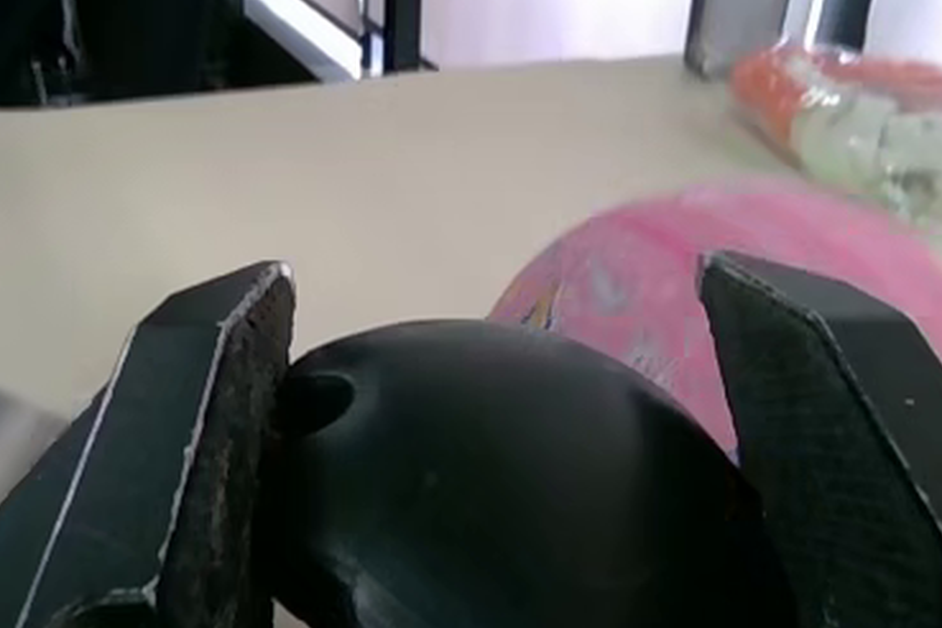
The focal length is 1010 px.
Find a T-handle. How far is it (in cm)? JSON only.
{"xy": [511, 552], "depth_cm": 7.0}
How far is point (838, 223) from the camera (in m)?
0.27
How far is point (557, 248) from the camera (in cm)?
30.5
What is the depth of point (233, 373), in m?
0.08
